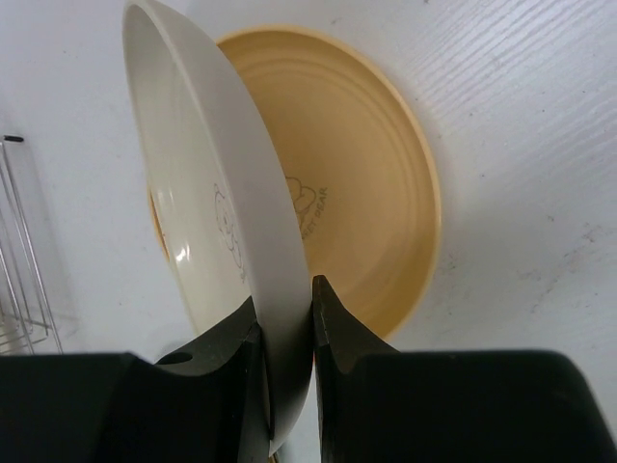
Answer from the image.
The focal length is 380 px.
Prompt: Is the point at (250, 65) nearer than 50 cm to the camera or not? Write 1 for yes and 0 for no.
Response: 1

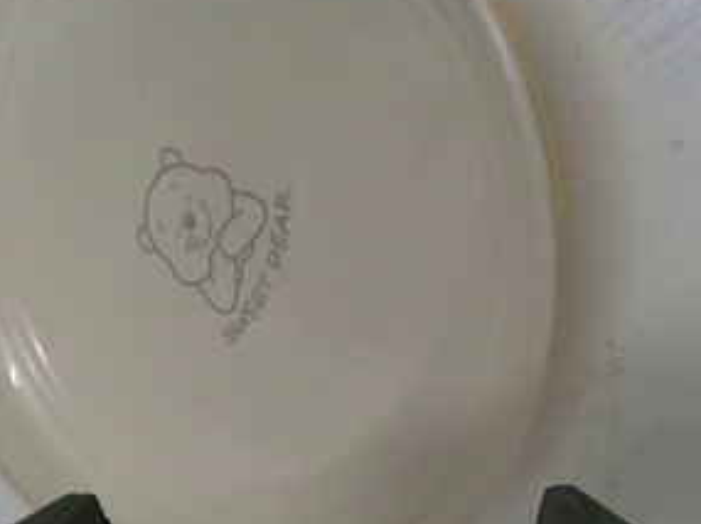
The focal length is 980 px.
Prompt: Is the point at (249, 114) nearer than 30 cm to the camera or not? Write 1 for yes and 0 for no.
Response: 1

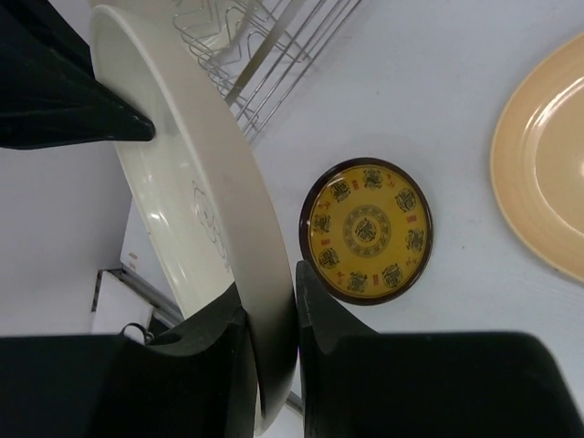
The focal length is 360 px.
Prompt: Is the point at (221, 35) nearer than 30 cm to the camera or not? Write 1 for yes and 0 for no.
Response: 0

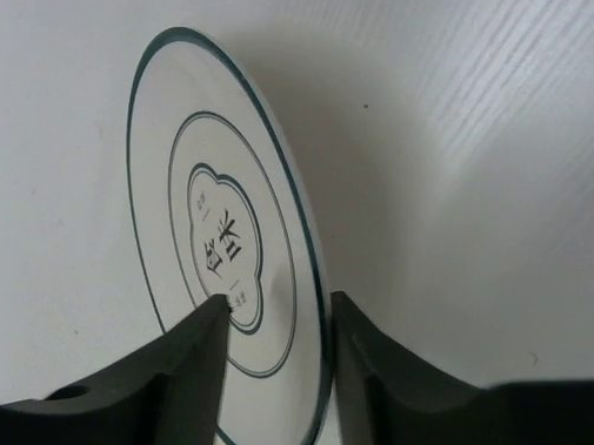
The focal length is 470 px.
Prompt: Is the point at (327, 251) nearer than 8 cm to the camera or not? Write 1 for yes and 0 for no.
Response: 0

